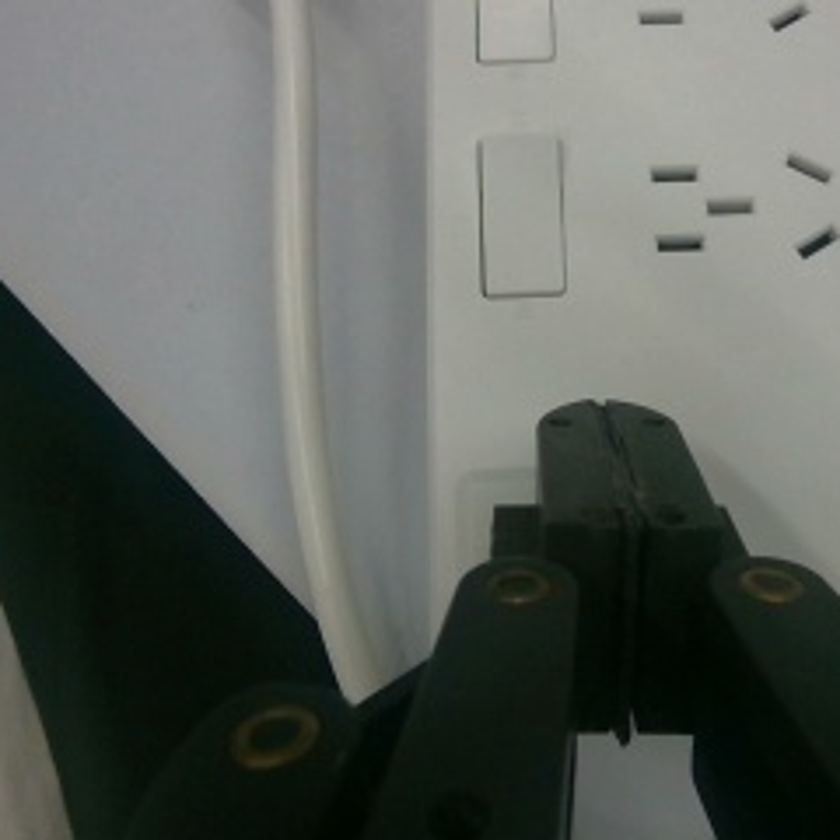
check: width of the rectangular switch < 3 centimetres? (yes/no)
yes
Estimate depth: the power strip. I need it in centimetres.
It's about 12.4 centimetres away.
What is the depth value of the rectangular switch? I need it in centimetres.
I'd estimate 12.9 centimetres.
